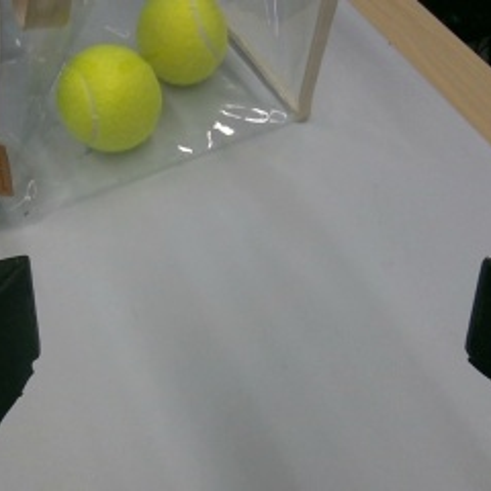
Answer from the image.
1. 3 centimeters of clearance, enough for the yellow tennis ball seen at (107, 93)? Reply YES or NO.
NO.
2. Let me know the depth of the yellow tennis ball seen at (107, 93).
Around 27.1 centimeters.
